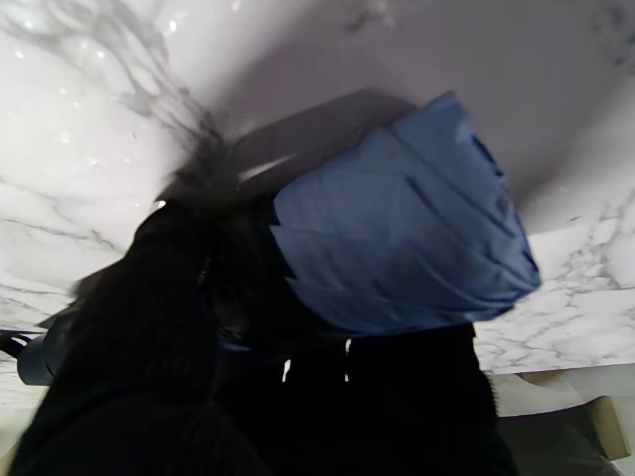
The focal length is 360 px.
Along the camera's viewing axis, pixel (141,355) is 58 mm out.
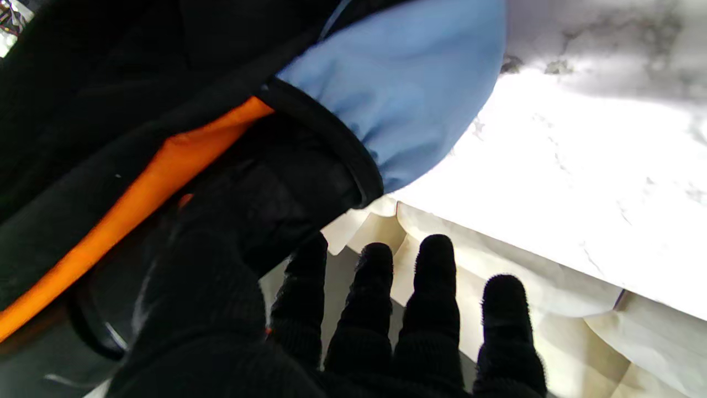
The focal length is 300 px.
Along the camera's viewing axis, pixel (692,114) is 138 mm out.
